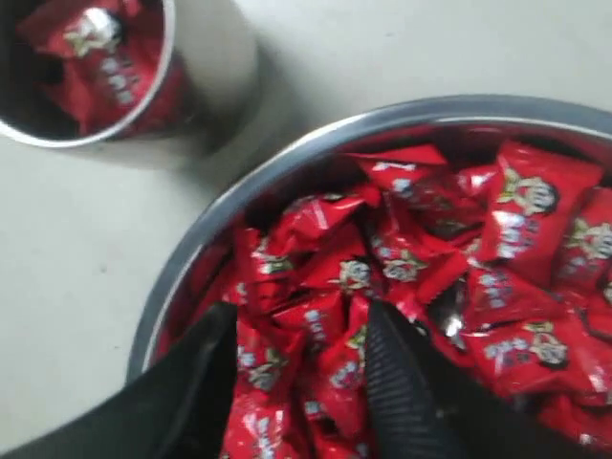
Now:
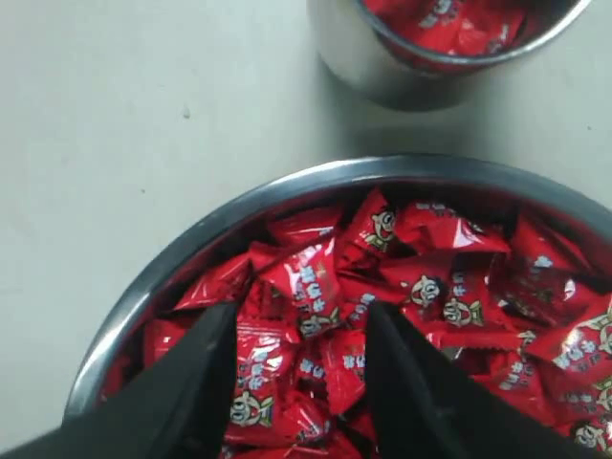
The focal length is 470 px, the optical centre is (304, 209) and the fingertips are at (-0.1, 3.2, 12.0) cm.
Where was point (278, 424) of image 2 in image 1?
out of view
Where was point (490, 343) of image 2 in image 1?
[450, 275]
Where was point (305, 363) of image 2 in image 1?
[308, 406]
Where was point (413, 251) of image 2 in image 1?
[309, 251]
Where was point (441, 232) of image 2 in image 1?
[307, 224]
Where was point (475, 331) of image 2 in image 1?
[431, 273]
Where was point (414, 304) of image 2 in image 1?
[356, 290]
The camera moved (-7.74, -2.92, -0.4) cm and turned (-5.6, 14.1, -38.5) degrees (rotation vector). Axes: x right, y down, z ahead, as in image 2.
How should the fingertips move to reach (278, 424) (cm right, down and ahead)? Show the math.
Match in image 1: out of view, so can't triangulate
Estimated depth ≈ 16.1 cm
Right of the camera = (x − centre x) × depth ÷ focal length = (278 − 304) × 16.1 ÷ 470 = -0.9 cm
Down from the camera = (y − centre y) × depth ÷ focal length = (424 − 209) × 16.1 ÷ 470 = 7.4 cm
Offset = (right, down, depth) − fingertips = (-0.9, 7.4, 16.1) − (-0.1, 3.2, 12.0) = (-0.8, 4.2, 4.1) cm
Between the fingers? no
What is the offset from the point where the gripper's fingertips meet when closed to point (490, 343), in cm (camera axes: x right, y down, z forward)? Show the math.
Match in image 1: (450, 275)
Lens distortion: small
Corrected for the turn = (450, 275) rotated by (5.6, -14.1, 38.5) degrees = (283, 267)
Shift in x = 283 − 490 = -207 px
Pixels from centre = 283 − 304 = -21 px
Depth = (focal length × move right − pixels from centre × move ahead) ÷ shift = (470 × (-7.74) − (-21) × (-0.4)) ÷ (-207) = (-3637.8 − 8.4) ÷ (-207) = -3646.2 ÷ (-207) = 17.6 cm
Right of the camera = (x − centre x) × depth ÷ focal length = (490 − 304) × 17.6 ÷ 470 = 7.0 cm
Down from the camera = (y − centre y) × depth ÷ focal length = (343 − 209) × 17.6 ÷ 470 = 5.0 cm
Offset = (right, down, depth) − fingertips = (7.0, 5.0, 17.6) − (-0.1, 3.2, 12.0) = (7.1, 1.8, 5.6) cm
Between the fingers? no
